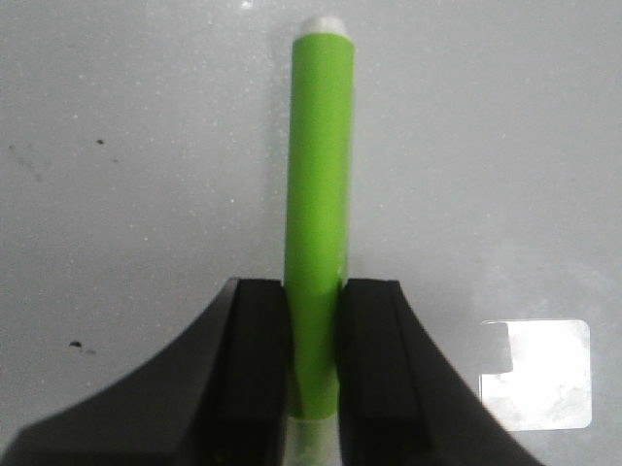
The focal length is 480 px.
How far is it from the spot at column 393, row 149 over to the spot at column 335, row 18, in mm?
approx 36 millimeters
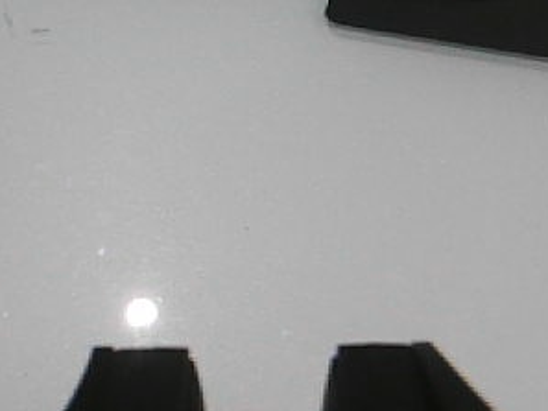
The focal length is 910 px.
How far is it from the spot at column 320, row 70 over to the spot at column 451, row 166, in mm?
approx 92 millimeters
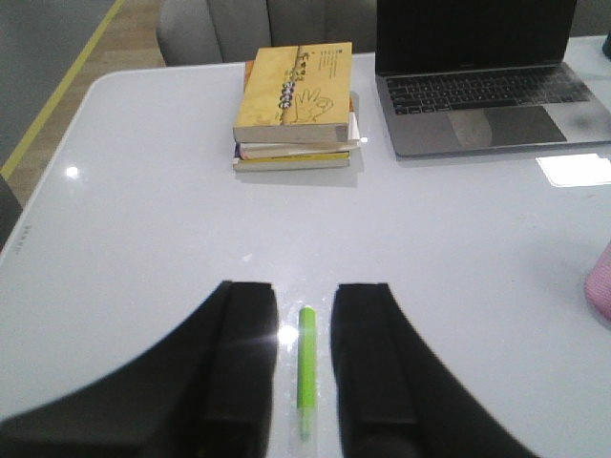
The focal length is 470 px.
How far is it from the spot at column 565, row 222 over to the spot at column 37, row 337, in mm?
approx 563 millimeters
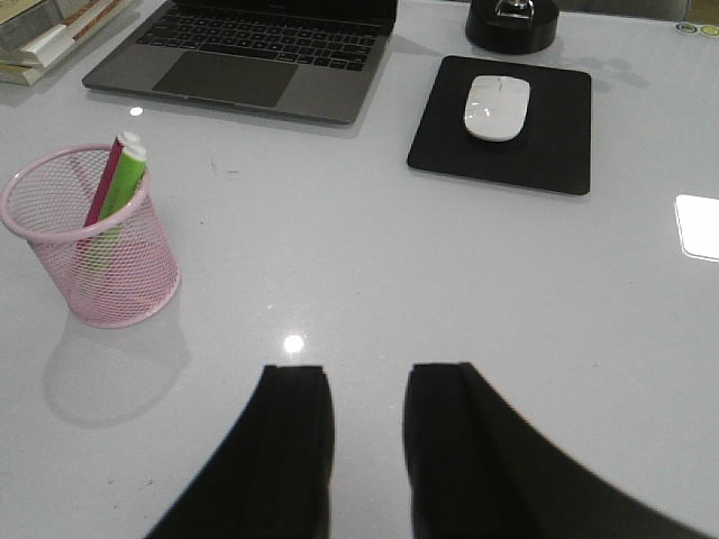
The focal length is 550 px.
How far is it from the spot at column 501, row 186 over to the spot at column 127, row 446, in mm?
approx 361 millimeters
